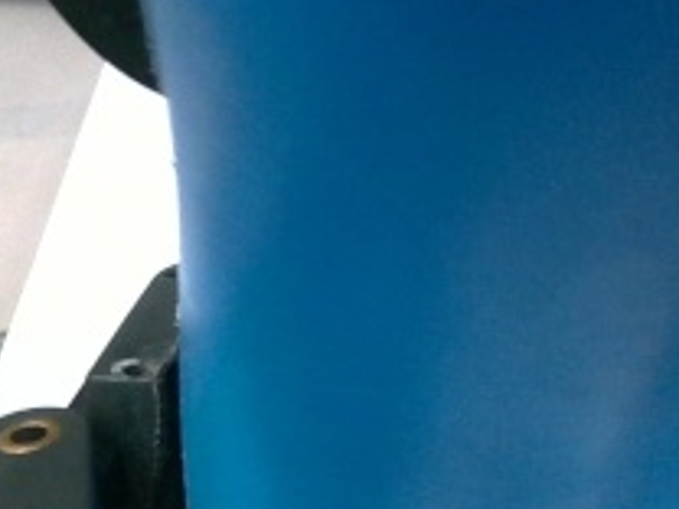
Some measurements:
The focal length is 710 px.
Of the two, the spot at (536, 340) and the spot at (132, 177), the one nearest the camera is the spot at (536, 340).
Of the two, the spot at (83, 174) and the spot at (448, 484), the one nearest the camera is the spot at (448, 484).
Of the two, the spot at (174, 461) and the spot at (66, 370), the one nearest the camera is the spot at (174, 461).
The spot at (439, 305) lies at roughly 5 cm from the camera.
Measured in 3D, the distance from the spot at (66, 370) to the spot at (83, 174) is 10 cm.
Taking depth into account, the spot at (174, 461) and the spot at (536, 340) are 5 cm apart.
